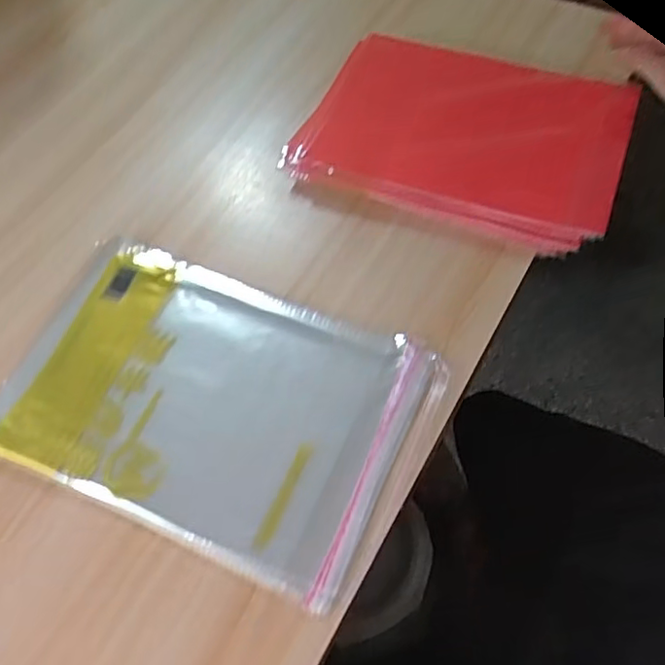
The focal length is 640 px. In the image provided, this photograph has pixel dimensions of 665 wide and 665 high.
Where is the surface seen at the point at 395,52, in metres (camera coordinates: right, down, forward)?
(0.071, -0.317, 0.727)

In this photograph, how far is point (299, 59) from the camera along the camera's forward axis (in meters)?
0.754

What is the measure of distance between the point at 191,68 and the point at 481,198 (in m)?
0.443

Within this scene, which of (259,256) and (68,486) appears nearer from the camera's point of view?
(68,486)

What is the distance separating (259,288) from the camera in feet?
1.979

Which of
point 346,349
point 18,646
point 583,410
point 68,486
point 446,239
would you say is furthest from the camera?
point 583,410

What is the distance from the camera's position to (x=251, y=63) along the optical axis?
0.748 meters

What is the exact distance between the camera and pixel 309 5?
0.901m

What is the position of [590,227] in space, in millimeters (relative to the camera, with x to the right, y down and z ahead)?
(234, -96, 581)

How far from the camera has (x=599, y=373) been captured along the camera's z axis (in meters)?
1.403

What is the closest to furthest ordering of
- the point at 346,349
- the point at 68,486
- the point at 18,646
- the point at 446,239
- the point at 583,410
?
the point at 18,646
the point at 68,486
the point at 346,349
the point at 446,239
the point at 583,410

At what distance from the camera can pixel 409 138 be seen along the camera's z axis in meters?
0.634

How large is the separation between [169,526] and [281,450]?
0.340 ft

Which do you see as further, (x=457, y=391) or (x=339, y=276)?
(x=339, y=276)

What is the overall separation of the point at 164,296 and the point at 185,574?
253 mm

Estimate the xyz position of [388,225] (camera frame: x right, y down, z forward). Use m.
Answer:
(0.056, -0.107, 0.639)

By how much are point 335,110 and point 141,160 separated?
0.227m

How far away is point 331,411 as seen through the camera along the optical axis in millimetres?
538

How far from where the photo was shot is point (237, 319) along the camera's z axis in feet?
1.932

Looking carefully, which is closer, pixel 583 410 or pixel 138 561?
pixel 138 561

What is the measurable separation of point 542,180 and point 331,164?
0.673 ft

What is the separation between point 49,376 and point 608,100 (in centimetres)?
59.9

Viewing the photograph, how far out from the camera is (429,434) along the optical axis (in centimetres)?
51.8
